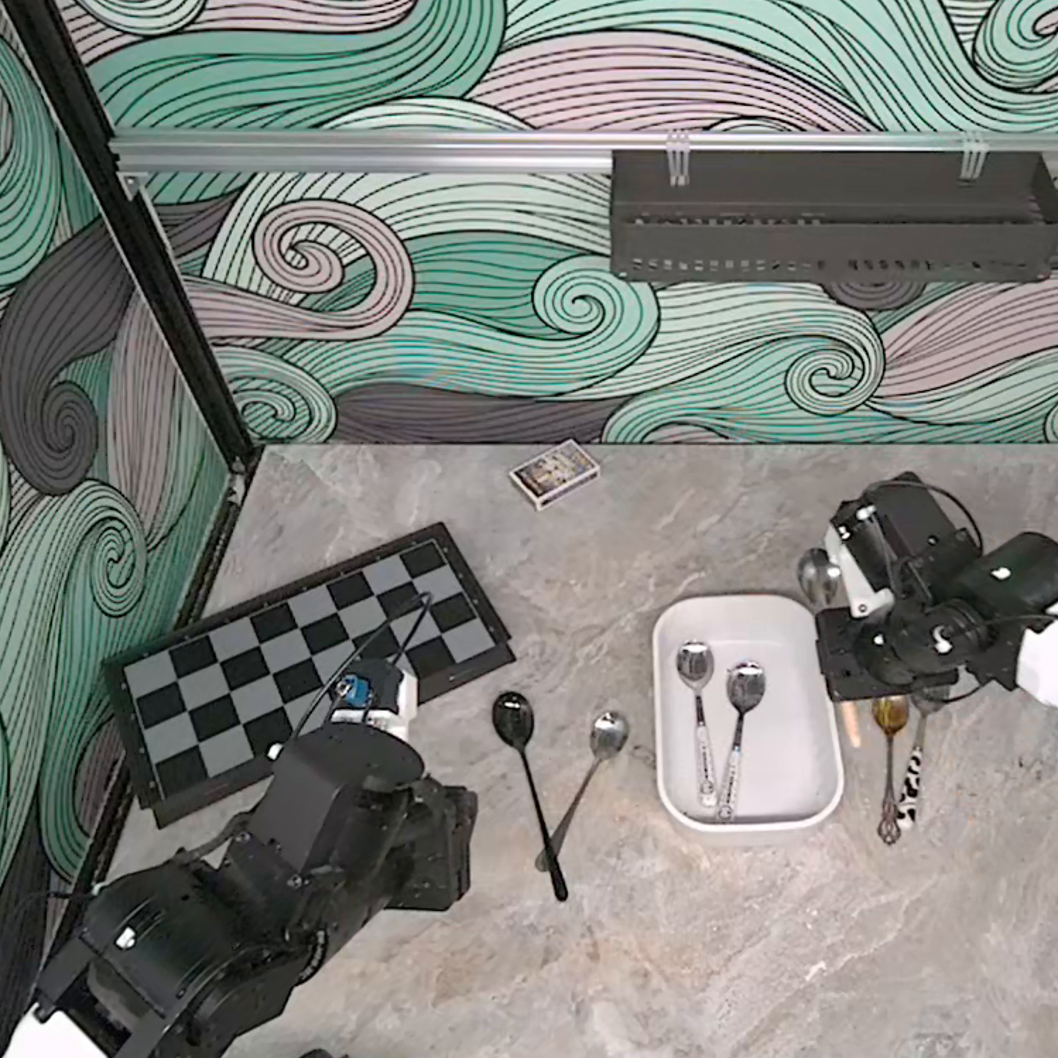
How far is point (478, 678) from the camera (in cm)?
103.0
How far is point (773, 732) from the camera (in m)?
0.99
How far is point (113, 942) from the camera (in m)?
0.44
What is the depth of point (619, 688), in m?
1.03
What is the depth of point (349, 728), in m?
0.53
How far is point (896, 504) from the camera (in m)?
0.65
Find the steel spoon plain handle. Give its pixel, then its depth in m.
(609, 732), 0.973 m
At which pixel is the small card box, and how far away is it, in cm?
(550, 475), 119.1 cm
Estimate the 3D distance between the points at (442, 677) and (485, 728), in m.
0.07
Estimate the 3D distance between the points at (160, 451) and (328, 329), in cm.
22.3
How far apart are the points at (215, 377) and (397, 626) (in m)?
0.41
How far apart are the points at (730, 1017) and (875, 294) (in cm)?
74.0
